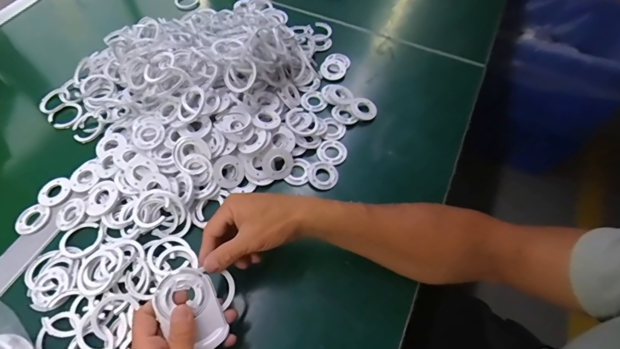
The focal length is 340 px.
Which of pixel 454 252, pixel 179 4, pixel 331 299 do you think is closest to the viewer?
pixel 454 252

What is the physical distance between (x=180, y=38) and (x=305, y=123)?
0.248 m

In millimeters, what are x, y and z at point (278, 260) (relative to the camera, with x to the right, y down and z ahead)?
(-41, 112, 438)

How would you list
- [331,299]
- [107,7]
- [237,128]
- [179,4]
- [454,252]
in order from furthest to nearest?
[107,7] > [179,4] > [237,128] > [331,299] > [454,252]

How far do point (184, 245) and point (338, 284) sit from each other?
0.202 meters

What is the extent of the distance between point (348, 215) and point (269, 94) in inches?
10.10

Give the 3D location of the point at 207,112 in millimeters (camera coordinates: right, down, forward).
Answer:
(-142, -86, 462)

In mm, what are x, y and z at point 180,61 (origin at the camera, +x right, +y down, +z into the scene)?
(-186, -162, 478)

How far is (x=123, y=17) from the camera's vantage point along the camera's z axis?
65.47 inches

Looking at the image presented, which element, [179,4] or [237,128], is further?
[179,4]

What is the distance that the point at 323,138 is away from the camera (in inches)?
20.63

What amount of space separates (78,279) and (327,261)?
0.985ft

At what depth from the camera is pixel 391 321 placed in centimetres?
38.5

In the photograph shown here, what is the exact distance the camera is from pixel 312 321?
39.7 centimetres

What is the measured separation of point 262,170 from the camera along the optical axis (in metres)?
0.470

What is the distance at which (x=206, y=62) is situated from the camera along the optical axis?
0.472 m

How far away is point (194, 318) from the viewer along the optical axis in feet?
1.078

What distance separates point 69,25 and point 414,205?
189.9 cm

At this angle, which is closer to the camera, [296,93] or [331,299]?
[331,299]

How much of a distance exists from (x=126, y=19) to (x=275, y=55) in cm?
159.8

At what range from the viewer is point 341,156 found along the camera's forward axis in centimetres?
50.3

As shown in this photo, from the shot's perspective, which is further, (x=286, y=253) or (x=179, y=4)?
(x=179, y=4)

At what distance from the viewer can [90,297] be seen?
38.6 centimetres
